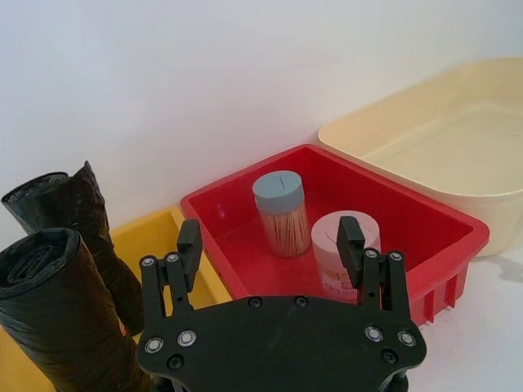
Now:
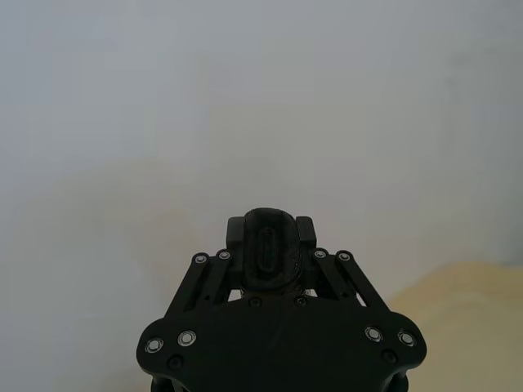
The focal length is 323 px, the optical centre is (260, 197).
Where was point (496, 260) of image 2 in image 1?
[452, 70]
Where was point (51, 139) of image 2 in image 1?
out of view
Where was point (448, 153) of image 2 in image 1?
out of view
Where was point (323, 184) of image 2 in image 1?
out of view
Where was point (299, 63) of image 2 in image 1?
out of view
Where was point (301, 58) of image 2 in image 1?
out of view
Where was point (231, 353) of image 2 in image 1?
on the gripper
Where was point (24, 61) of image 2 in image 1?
out of view
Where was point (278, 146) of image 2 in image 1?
out of view
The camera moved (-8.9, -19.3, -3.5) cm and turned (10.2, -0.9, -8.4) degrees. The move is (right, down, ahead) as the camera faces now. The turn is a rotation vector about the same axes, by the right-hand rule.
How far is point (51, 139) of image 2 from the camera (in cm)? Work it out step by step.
In image 1: out of view, so can't triangulate
Depth ~ 28.6 cm
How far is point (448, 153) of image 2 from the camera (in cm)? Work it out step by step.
In image 1: out of view, so can't triangulate
Depth ~ 45.5 cm
